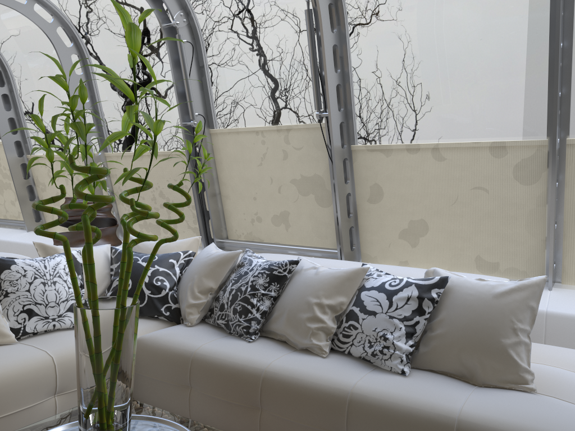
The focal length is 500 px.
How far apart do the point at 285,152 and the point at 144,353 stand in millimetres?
2230

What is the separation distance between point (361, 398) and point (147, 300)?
1.61 metres

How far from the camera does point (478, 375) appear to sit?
90.0 inches

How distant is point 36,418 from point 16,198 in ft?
17.6

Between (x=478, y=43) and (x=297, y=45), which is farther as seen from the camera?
(x=297, y=45)

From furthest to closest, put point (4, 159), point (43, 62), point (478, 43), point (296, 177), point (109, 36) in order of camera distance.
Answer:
1. point (4, 159)
2. point (43, 62)
3. point (109, 36)
4. point (296, 177)
5. point (478, 43)

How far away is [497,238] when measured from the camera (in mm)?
3694

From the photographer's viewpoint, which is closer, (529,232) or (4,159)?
(529,232)

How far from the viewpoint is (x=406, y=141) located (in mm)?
3896

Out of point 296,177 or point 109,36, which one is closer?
point 296,177

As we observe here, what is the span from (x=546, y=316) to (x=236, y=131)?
2938 millimetres

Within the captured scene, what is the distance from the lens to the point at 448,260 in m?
3.95

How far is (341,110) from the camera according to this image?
3999mm

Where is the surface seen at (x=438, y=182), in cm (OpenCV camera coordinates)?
(115, -25, 379)

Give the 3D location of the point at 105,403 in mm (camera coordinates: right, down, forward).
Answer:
(-562, 580, 1537)

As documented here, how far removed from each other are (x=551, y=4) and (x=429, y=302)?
210cm

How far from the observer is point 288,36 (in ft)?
13.6

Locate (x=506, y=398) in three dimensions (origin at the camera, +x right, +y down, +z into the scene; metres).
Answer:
(0.91, 0.76, 2.08)

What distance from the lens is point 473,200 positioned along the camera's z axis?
146 inches

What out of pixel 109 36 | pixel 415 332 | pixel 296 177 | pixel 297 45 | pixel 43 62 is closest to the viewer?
pixel 415 332

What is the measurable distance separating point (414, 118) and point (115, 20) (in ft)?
10.3

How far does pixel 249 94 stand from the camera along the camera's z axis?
4.52 m

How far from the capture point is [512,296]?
7.65ft
